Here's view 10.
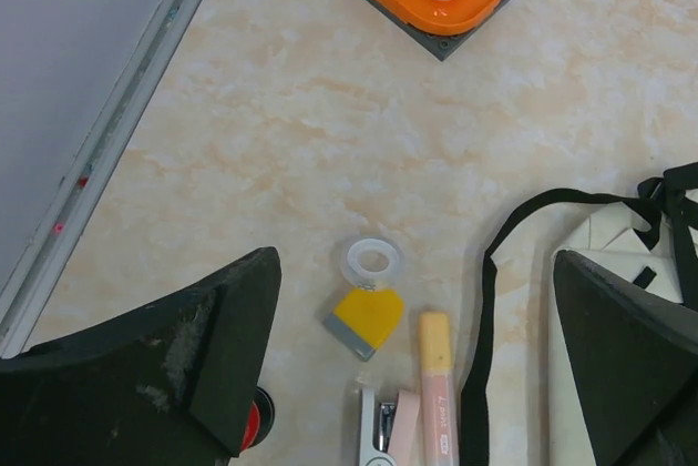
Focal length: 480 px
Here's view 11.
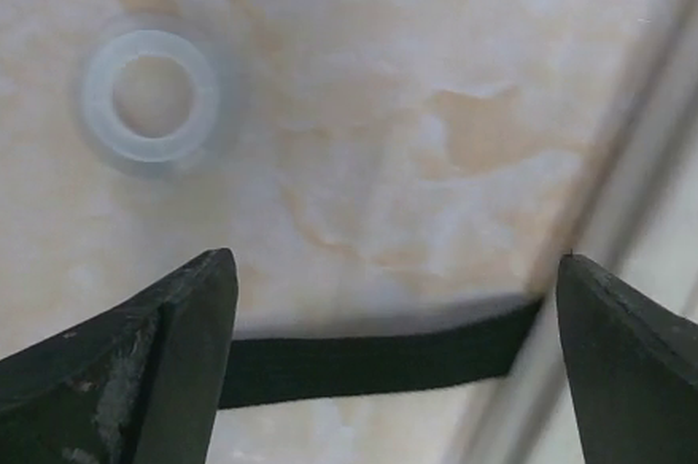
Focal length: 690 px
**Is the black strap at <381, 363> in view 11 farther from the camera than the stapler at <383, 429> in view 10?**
nope

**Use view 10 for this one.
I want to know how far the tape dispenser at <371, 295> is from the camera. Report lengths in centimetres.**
approximately 35.6 cm

